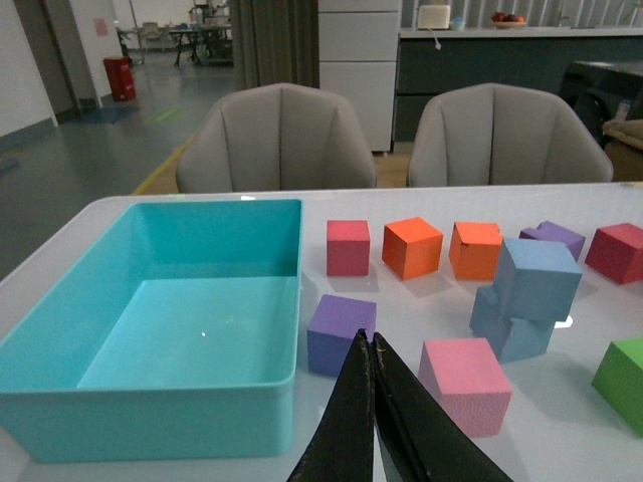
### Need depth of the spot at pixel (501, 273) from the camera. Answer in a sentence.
The camera is 16.2 inches from the spot at pixel (501, 273).

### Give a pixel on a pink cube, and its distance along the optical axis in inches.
(463, 385), 12.9 inches

